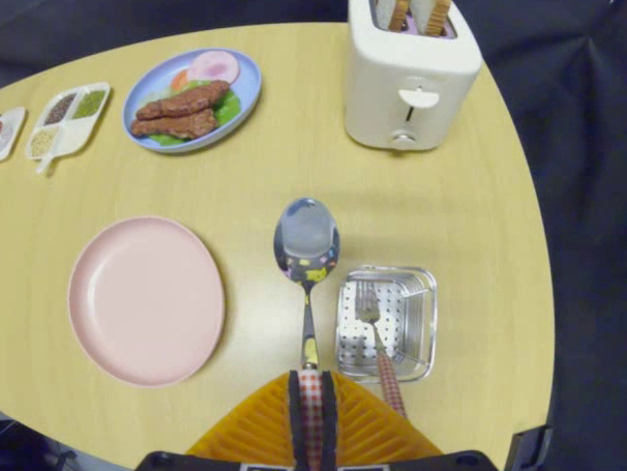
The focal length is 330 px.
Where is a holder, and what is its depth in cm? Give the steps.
Position in the image: (417, 308)
Edge pixels: (337, 322), (436, 326)
Size in the image = √((436 - 337)² + (326 - 322)²) = 99 px
Physical size ≈ 9.9 cm
Depth = focal length · physical size / size in the image = 330 · 9.9 / 99 = 33.0 cm
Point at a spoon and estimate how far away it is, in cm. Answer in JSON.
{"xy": [306, 252], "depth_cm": 17.5}
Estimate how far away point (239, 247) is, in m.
0.36
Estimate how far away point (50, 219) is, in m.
0.36
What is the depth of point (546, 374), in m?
0.31
